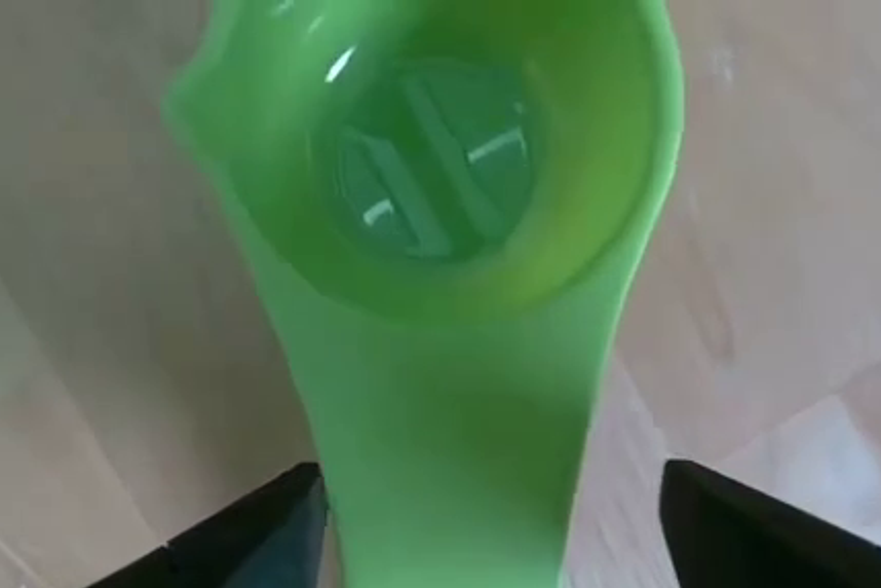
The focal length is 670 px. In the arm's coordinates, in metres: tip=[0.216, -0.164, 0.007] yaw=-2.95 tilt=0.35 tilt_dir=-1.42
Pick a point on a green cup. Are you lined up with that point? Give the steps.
Green cup: pixel (430, 140)
Where the gripper would land: (489, 487)
Gap right in the image ≈ -0.011 m
Gap up in the image ≈ 0.055 m
Image right, in the arm's axes = (cos(yaw), sin(yaw)) = (cos(-2.95), sin(-2.95)) = (-0.982, -0.190)
Image up, in the arm's axes = (-sin(yaw), cos(yaw)) = (0.190, -0.982)
Move = gap right · image right + gap up · image up = -0.011 · (-0.982, -0.190) + 0.055 · (0.190, -0.982) = (0.021, -0.052) m
New position = tip + move = (0.216, -0.164) + (0.021, -0.052) = (0.237, -0.216) m
Distance to move = √(0.021² + (-0.052)²) = 0.056 m
Lined up (within 0.02 m)? 0.056 ≥ 0.02, so no
